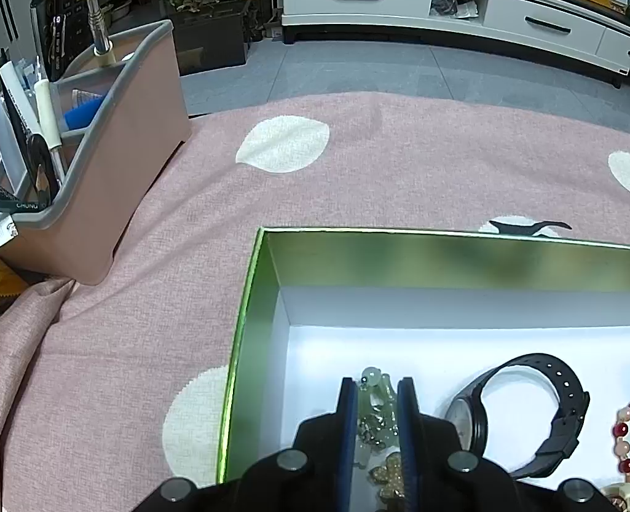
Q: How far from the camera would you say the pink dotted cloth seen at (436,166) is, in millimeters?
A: approximately 255 millimeters
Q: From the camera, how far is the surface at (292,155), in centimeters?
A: approximately 26.7 centimeters
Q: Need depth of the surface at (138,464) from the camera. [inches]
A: approximately 5.8 inches
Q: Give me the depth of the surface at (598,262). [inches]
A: approximately 4.9 inches
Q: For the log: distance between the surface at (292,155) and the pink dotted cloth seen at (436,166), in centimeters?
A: approximately 10.3 centimeters
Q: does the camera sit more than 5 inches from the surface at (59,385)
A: yes
